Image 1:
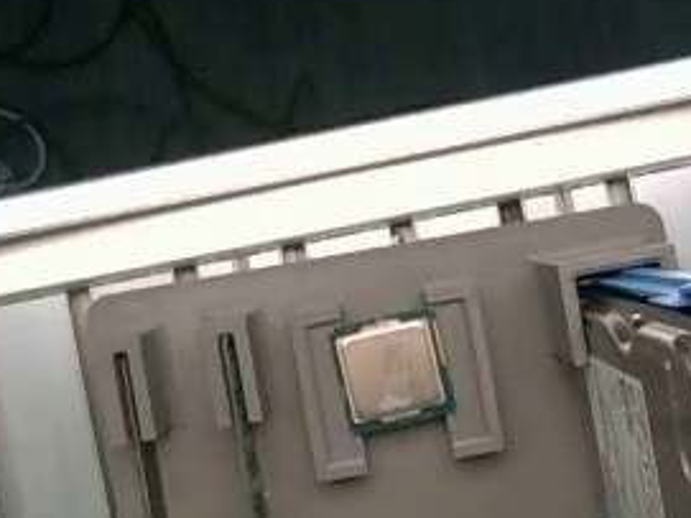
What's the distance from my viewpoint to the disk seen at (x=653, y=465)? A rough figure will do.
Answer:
Around 10 inches.
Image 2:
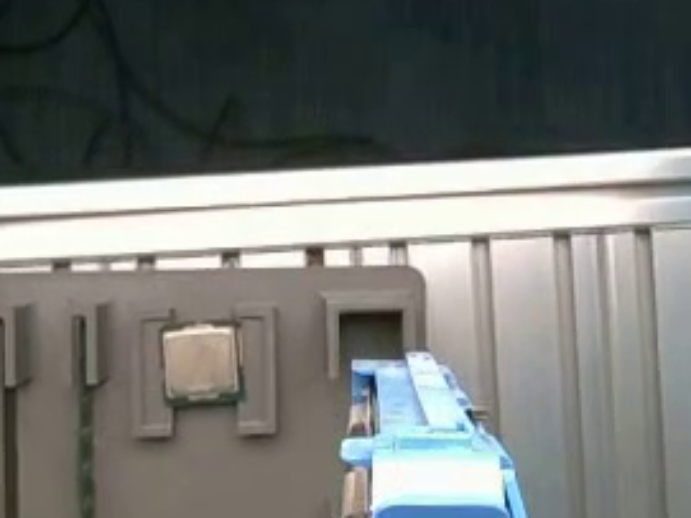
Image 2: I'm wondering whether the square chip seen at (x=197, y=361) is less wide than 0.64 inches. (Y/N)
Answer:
N.
